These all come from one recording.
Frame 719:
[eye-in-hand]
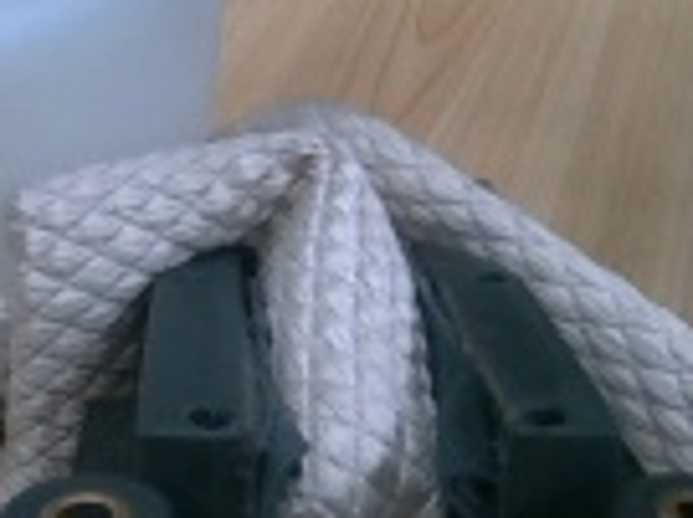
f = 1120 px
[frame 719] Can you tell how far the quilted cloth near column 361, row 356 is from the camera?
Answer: approx. 0.081 m
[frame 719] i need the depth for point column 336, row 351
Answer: approx. 0.081 m
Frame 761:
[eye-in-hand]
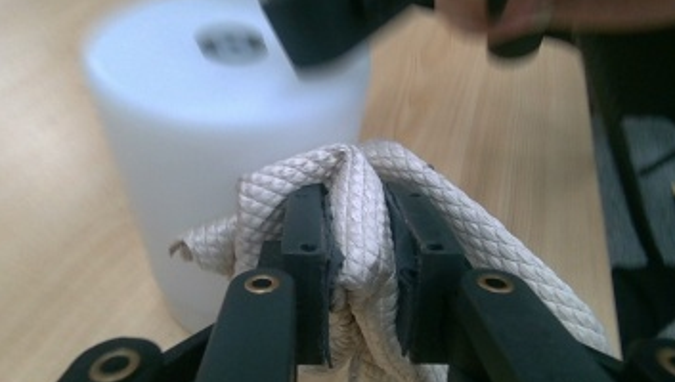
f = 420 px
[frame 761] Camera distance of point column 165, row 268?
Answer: approx. 0.152 m
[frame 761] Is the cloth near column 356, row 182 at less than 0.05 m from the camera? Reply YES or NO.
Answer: NO
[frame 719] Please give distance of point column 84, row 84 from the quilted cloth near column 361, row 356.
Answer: approx. 0.033 m
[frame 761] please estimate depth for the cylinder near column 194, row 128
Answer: approx. 0.101 m
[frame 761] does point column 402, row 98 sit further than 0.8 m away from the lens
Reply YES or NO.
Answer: NO
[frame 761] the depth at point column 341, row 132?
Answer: approx. 0.105 m
